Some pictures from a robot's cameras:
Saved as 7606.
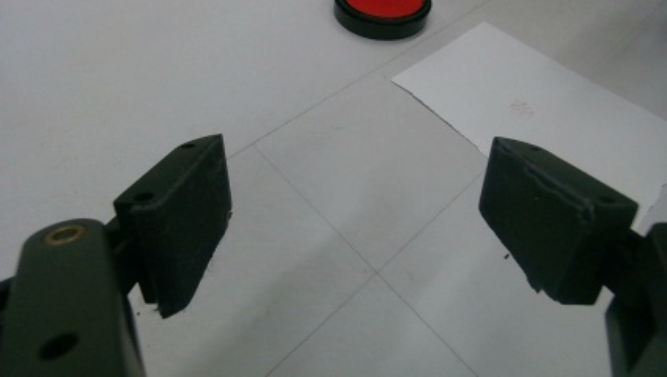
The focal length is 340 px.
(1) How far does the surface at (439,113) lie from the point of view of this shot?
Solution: Roughly 19.5 cm.
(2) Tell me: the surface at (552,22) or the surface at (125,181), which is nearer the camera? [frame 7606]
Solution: The surface at (125,181), by the look of it.
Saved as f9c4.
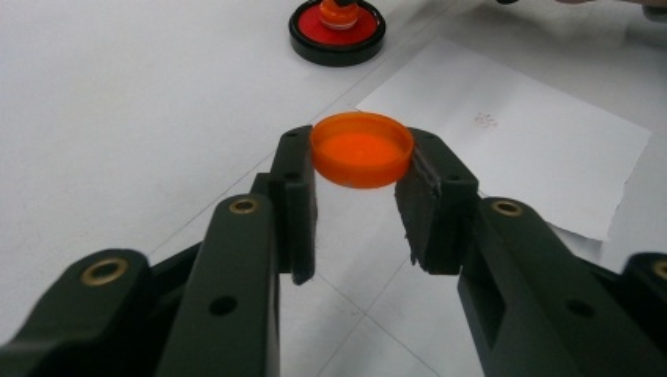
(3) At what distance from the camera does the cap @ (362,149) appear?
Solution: Somewhere near 11.0 cm.
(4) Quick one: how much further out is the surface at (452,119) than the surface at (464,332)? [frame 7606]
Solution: Approximately 6.1 cm.
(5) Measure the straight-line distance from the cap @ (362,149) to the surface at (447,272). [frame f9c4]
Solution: The distance is about 4.5 cm.
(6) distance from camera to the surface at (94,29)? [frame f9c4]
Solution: The camera is 25.0 cm from the surface at (94,29).
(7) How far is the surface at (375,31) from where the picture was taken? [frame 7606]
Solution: It's about 22.5 cm away.
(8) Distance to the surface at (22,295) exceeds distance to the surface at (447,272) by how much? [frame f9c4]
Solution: Approximately 5.1 cm.
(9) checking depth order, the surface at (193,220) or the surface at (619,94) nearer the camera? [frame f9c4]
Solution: Going with the surface at (193,220).
